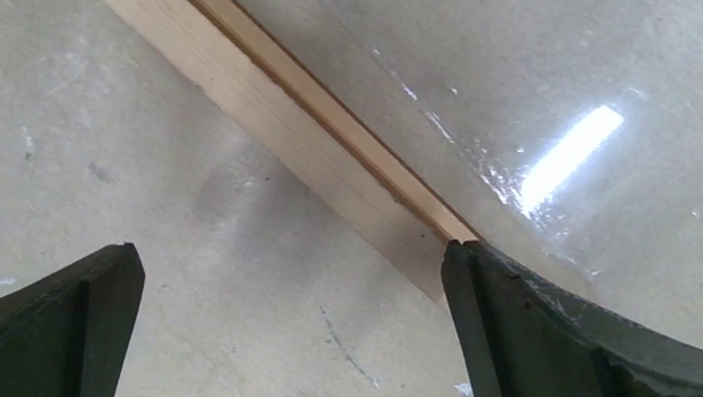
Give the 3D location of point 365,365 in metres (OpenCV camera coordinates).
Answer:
(0.004, 0.055, 0.195)

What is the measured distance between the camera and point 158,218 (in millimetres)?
175

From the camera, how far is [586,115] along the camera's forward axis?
164mm

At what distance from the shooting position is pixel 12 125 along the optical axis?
16.3 centimetres

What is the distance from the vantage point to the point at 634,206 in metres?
0.175

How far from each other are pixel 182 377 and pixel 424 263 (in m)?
0.093

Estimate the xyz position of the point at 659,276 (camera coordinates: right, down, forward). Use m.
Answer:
(0.095, 0.024, 0.184)

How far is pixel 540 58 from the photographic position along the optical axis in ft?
0.518

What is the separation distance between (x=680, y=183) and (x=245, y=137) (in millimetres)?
127

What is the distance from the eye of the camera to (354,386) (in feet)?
0.651

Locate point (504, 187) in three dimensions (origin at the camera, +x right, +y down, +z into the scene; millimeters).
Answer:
(45, -3, 172)

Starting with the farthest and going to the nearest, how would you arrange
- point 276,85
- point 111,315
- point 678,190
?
point 678,190
point 276,85
point 111,315

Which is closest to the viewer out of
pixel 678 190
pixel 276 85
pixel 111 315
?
pixel 111 315

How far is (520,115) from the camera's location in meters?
0.164

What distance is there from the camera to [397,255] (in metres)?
0.168

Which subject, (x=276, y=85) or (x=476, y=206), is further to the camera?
(x=476, y=206)

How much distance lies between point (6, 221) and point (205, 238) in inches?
2.46

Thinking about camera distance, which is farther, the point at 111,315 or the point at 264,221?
the point at 264,221

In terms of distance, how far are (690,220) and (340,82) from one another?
0.369 ft

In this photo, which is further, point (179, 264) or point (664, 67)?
point (179, 264)

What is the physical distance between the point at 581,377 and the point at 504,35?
0.327 ft

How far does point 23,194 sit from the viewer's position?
17.1 cm

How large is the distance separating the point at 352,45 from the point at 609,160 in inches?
3.21
